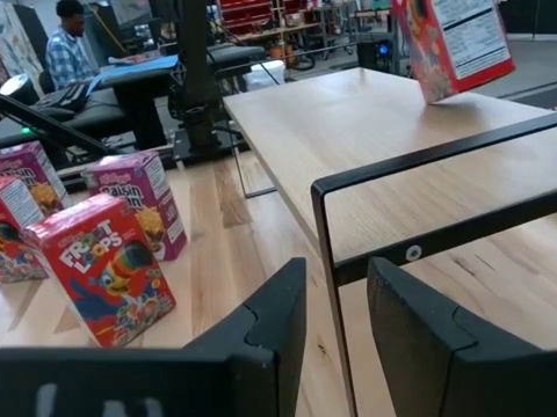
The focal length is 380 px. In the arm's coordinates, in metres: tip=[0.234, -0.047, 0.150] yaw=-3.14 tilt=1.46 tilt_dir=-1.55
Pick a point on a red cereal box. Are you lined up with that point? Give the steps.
Red cereal box: at (87, 242)
Where the gripper would land if lowered straight down: below the image
Gap right in the image ≈ -0.192 m
Gap up in the image ≈ 0.160 m
Image right, in the arm's axes = (cos(yaw), sin(yaw)) = (cos(-3.14), sin(-3.14)) = (-1.000, -0.002)
Image up, in the arm's axes = (-sin(yaw), cos(yaw)) = (0.002, -1.000)
Move = gap right × image right + gap up × image up = -0.192 × (-1.000, -0.002) + 0.160 × (0.002, -1.000) = (0.192, -0.160) m
Target = tip + move = (0.234, -0.047) + (0.192, -0.160) = (0.426, -0.207) m
Length of the move = √(0.192² + (-0.160)²) = 0.250 m
Lined up (within 0.02 m)? 0.250 ≥ 0.02, so no
